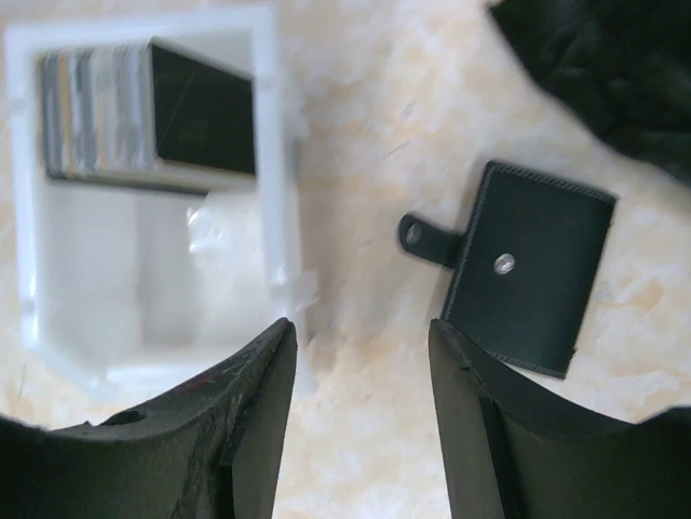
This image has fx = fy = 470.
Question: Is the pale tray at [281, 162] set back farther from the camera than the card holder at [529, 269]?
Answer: No.

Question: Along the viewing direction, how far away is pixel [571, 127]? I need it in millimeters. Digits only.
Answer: 261

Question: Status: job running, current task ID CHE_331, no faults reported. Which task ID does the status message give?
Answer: The task ID given is CHE_331.

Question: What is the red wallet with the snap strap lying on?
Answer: The wallet is black, not red; it's on a pale mottled surface.

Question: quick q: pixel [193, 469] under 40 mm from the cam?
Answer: No.

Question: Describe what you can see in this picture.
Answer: Two dark gripper fingers reach over a pale mottled surface with a white bin holding some flat items, a small black wallet with an unfastened snap strap, and a dark crumpled item in the top right corner.

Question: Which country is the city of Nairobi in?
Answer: Nairobi is in Kenya.

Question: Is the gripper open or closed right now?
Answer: It is open.

